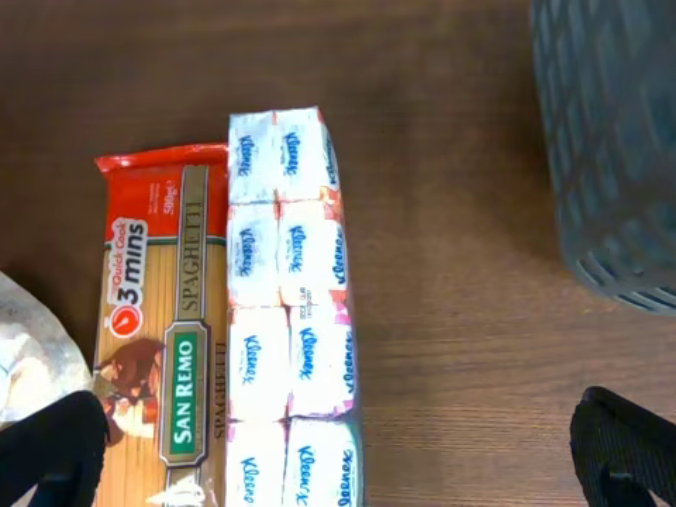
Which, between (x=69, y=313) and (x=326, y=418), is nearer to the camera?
(x=326, y=418)

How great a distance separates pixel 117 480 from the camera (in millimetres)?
249

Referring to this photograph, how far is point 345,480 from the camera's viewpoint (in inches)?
8.17

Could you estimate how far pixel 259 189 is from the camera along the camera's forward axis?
0.240 metres

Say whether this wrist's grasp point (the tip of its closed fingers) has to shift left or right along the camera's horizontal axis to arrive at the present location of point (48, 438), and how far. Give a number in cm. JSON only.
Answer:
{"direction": "left", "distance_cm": 5.0}

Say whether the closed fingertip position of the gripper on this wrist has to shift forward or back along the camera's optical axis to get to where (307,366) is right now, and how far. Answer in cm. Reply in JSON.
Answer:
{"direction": "forward", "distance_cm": 12.4}

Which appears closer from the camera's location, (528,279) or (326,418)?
(326,418)

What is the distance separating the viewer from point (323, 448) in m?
0.208

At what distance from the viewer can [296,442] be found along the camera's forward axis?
0.209 m

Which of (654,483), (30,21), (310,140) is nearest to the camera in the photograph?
(654,483)

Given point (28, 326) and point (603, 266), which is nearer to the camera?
point (603, 266)

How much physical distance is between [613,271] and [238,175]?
0.614 feet

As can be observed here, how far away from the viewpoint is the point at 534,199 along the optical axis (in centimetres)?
29.2

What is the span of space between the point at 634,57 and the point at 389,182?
0.184 m

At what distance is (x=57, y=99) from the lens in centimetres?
36.9

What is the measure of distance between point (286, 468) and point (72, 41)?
1.247 ft

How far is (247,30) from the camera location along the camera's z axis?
360 millimetres

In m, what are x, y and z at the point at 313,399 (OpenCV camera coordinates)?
(-0.011, 0.069, 0.215)

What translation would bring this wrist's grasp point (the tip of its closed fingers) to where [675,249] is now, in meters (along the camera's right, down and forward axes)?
(0.106, -0.035, 0.047)

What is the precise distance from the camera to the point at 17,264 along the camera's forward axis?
0.335 meters

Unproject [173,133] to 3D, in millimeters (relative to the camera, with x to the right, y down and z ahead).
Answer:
(-122, -90, 345)

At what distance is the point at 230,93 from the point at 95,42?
13.3 cm

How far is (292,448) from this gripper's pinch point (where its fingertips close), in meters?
0.128

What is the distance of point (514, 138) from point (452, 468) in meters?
0.213

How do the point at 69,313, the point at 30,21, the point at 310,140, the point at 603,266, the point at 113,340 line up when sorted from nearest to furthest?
the point at 603,266, the point at 310,140, the point at 113,340, the point at 69,313, the point at 30,21

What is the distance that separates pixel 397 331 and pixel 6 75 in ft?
1.250

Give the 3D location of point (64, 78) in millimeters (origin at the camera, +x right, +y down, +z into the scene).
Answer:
(-221, -142, 374)
